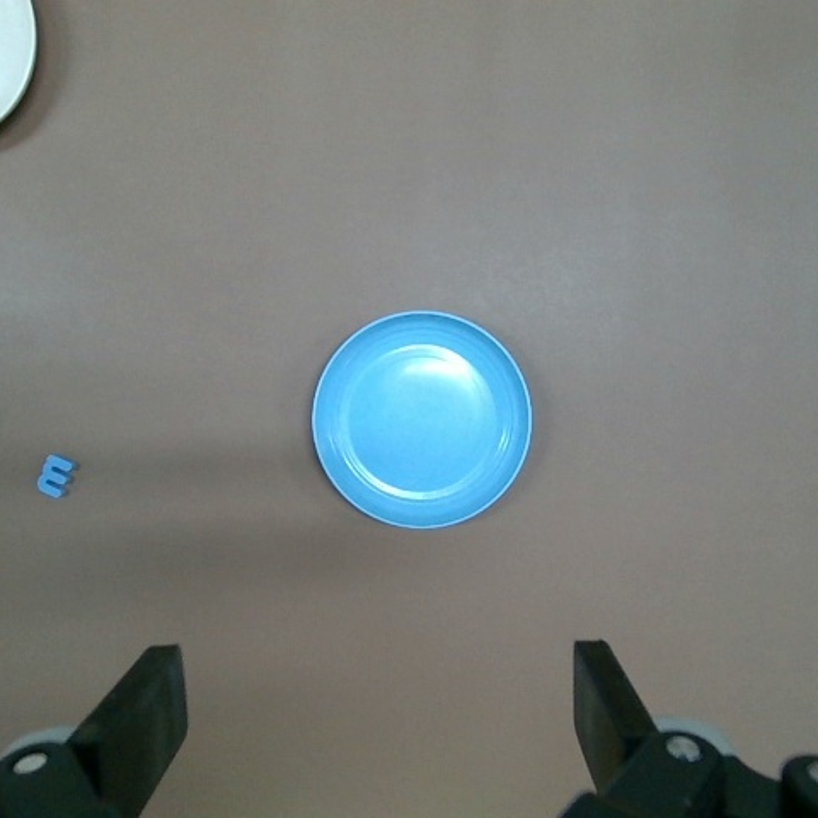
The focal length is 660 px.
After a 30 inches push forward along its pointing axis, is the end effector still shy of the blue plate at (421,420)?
No.
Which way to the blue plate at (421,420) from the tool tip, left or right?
right
